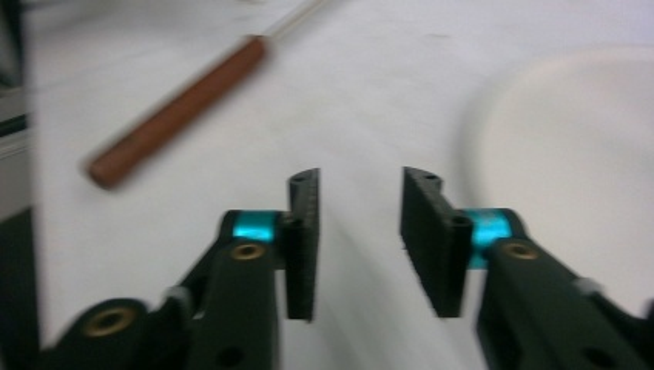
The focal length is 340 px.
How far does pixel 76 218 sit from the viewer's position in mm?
161

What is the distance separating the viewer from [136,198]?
16.6cm

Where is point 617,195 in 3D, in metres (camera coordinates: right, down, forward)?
(0.124, 0.004, 0.141)

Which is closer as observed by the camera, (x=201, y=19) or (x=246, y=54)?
(x=246, y=54)

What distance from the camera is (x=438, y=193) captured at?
0.286ft

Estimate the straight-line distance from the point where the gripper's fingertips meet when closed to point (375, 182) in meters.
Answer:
0.055

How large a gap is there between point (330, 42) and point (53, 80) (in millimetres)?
193

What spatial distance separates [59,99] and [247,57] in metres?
0.125

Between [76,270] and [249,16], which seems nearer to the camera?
[76,270]

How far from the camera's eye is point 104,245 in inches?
5.96

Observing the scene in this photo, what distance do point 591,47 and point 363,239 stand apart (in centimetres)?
18.9

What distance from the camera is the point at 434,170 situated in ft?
0.549

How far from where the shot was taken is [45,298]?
13.9 cm

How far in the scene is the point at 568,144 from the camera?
15.9cm

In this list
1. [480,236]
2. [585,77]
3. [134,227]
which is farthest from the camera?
[585,77]

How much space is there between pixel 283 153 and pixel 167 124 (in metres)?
0.068

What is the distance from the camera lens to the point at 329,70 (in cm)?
21.8

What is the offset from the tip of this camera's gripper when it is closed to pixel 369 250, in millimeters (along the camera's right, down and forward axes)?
(10, 22, 32)

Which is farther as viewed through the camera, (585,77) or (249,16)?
(249,16)

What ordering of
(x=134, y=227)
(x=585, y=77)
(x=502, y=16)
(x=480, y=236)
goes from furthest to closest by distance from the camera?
(x=502, y=16) → (x=585, y=77) → (x=134, y=227) → (x=480, y=236)

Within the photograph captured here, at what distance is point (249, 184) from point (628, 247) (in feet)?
0.530

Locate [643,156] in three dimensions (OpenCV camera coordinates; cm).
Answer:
(14.5, -1.3, 15.3)

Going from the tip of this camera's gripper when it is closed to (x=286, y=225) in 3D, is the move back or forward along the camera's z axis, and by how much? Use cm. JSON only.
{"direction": "back", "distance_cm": 3.6}

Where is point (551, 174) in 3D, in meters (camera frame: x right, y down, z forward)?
(0.101, -0.004, 0.149)

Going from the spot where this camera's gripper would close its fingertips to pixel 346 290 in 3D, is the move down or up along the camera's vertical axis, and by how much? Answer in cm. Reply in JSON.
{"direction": "down", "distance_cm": 3.6}

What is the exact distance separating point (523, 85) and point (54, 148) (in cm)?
26.6

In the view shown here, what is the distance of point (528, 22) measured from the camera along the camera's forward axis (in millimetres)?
243
